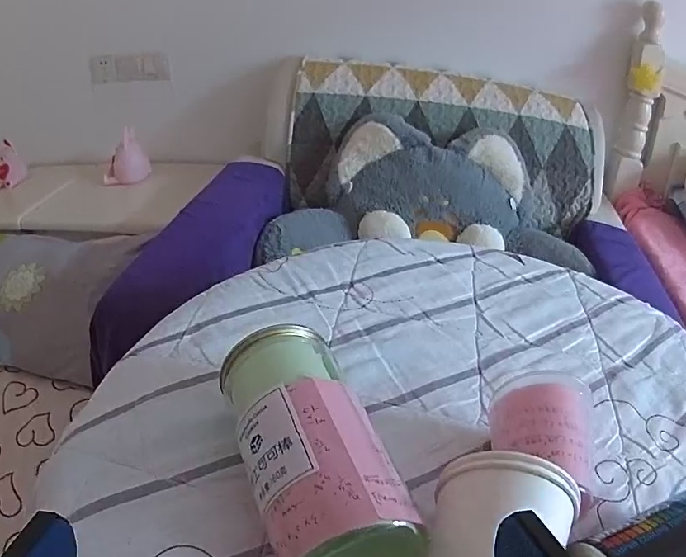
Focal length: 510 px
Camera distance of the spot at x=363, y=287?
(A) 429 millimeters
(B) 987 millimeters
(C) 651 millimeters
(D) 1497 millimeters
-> A
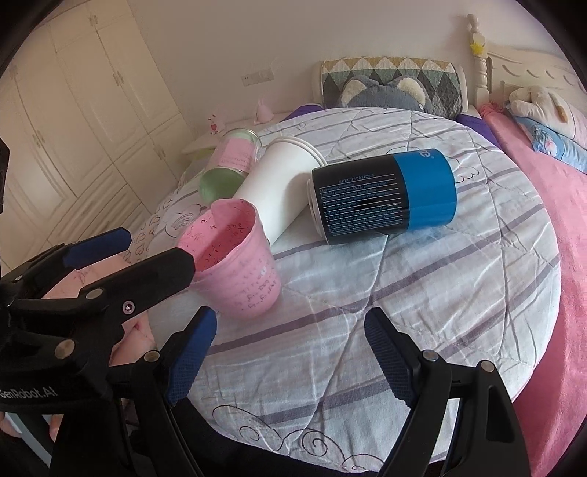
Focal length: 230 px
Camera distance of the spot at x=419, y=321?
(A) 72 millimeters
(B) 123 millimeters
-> B
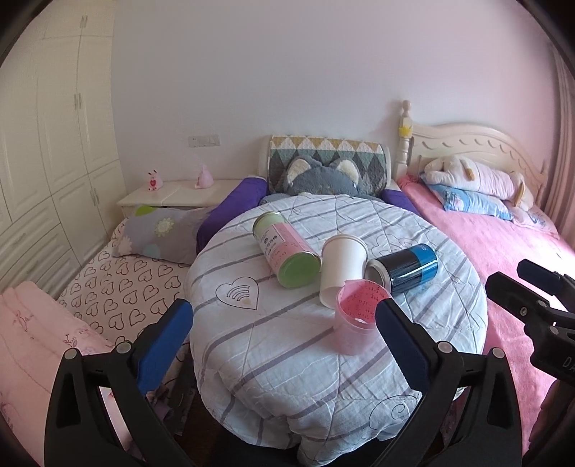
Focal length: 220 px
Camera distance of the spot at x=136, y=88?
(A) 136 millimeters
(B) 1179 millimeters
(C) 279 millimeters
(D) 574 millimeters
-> B
